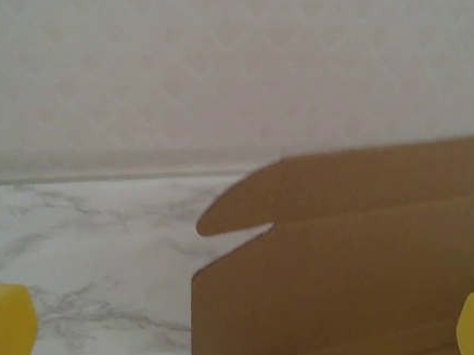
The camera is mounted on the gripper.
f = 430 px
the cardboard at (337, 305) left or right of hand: Right.
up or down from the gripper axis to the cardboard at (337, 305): Down.
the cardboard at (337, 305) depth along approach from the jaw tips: 15 centimeters.
